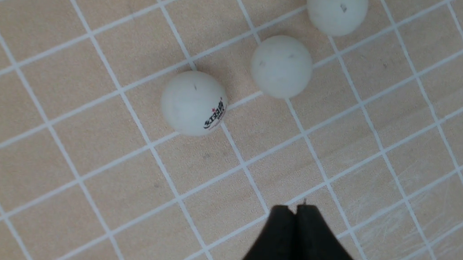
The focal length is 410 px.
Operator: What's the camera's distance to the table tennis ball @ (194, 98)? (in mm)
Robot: 234mm
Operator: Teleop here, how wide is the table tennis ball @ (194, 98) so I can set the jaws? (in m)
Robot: 0.038m
